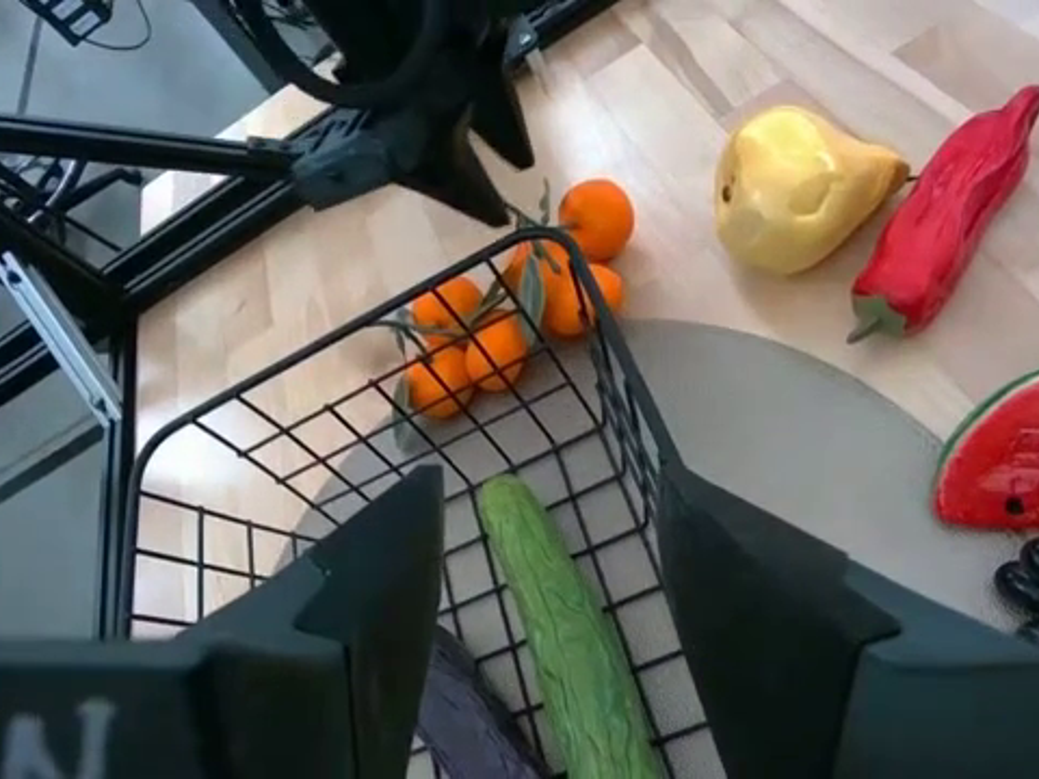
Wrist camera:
Input: 60mm: is the red pepper at column 975, row 172 wider than that?
Output: no
Input: Okay, and how long is the red pepper at column 975, row 172?
Output: 139mm
Input: Which is the more faraway one, the red pepper at column 975, row 172 or the cucumber at column 596, row 715?
Output: the red pepper
